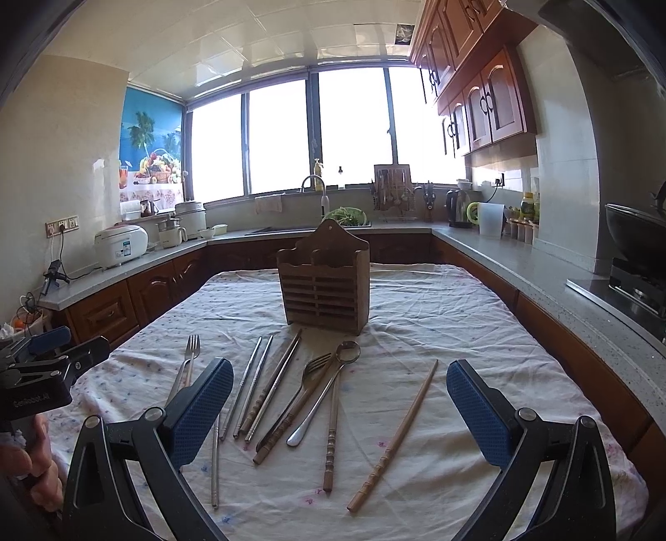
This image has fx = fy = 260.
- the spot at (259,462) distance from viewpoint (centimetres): 18.9
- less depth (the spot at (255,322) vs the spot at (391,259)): spot at (255,322)
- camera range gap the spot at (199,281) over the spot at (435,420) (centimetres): 124.6
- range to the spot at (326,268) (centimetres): 40.3
